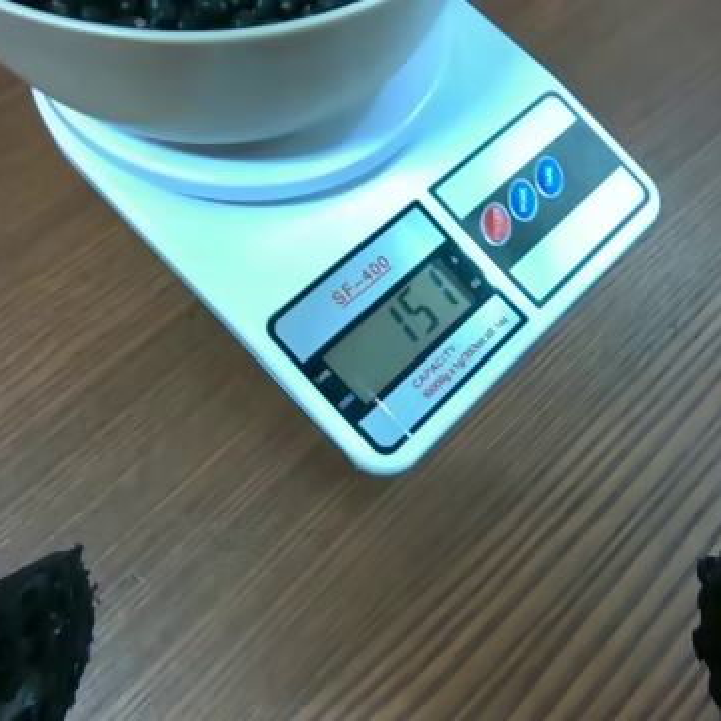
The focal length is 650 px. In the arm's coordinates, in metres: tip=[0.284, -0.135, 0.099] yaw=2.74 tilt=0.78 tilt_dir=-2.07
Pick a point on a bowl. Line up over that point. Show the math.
Bowl: pixel (209, 73)
Going straight down, the gripper lands at: (369, 582)
Gap right in the image ≈ -0.042 m
Gap up in the image ≈ 0.106 m
Image right, in the arm's axes = (cos(yaw), sin(yaw)) = (cos(2.74), sin(2.74)) = (-0.920, 0.391)
Image up, in the arm's axes = (-sin(yaw), cos(yaw)) = (-0.391, -0.920)
Move = gap right × image right + gap up × image up = -0.042 × (-0.920, 0.391) + 0.106 × (-0.391, -0.920) = (-0.003, -0.114) m
Goal = tip + move = (0.284, -0.135) + (-0.003, -0.114) = (0.281, -0.249) m
Length of the move = √((-0.003)² + (-0.114)²) = 0.114 m
Lined up to begin with (within 0.02 m)? 0.114 ≥ 0.02, so no
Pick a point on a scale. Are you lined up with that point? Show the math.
Scale: pixel (555, 181)
Going straight down, the gripper lands at: (369, 582)
Gap right in the image ≈ 0.062 m
Gap up in the image ≈ 0.136 m
Image right, in the arm's axes = (cos(yaw), sin(yaw)) = (cos(2.74), sin(2.74)) = (-0.920, 0.391)
Image up, in the arm's axes = (-sin(yaw), cos(yaw)) = (-0.391, -0.920)
Move = gap right × image right + gap up × image up = 0.062 × (-0.920, 0.391) + 0.136 × (-0.391, -0.920) = (-0.110, -0.101) m
Goal = tip + move = (0.284, -0.135) + (-0.110, -0.101) = (0.174, -0.236) m
Length of the move = √((-0.110)² + (-0.101)²) = 0.149 m
Lined up (within 0.02 m)? 0.149 ≥ 0.02, so no
